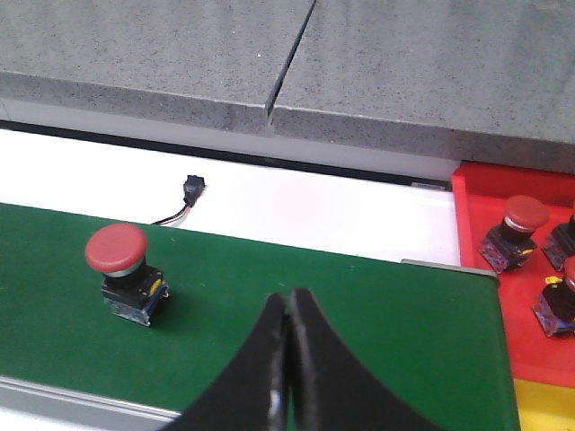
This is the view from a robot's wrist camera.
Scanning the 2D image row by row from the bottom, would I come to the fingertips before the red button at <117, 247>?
Yes.
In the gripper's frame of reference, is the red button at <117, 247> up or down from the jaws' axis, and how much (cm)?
Go 5.4 centimetres down.
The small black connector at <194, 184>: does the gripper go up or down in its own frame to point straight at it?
The gripper should go down.
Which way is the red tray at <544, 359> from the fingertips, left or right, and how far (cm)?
It comes to 21.7 centimetres to the right.
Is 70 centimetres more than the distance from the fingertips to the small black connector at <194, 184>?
Yes
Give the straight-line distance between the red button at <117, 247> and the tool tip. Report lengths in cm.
Distance is 20.0 centimetres.
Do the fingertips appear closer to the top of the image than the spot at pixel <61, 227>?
No.
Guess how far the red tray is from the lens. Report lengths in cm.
Approximately 38.1 centimetres.
